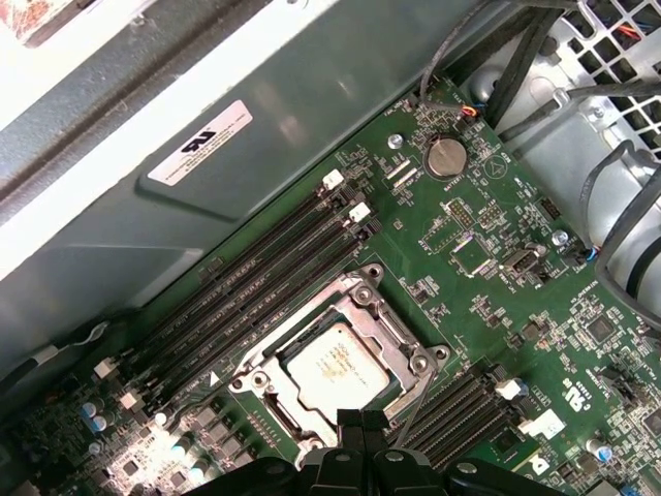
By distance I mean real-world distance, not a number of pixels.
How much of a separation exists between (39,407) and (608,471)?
12.14 inches

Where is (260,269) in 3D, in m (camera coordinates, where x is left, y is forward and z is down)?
(0.037, 0.215, 0.008)

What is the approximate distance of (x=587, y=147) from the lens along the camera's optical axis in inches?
9.01

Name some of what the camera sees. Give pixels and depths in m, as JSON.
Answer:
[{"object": "green circuit board", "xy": [496, 259], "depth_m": 0.216}, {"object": "cpu", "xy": [336, 368], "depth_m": 0.209}]

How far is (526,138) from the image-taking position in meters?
0.229

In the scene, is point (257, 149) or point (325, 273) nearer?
point (257, 149)

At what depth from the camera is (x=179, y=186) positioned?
120 mm

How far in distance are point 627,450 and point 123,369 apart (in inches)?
10.60

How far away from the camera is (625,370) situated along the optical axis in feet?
0.708

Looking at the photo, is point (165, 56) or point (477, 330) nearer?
point (165, 56)

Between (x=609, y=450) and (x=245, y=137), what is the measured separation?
0.234 metres

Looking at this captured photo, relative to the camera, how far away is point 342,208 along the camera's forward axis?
0.686ft

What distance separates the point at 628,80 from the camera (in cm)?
20.3

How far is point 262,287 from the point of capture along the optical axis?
0.706 ft

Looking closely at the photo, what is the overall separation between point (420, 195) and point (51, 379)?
21.7 cm

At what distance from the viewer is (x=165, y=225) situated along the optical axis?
141 mm

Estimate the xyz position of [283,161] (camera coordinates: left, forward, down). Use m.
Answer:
(0.020, 0.177, -0.040)

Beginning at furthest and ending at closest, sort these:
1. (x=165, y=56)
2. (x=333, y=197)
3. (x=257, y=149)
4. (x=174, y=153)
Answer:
(x=333, y=197) > (x=257, y=149) > (x=174, y=153) > (x=165, y=56)
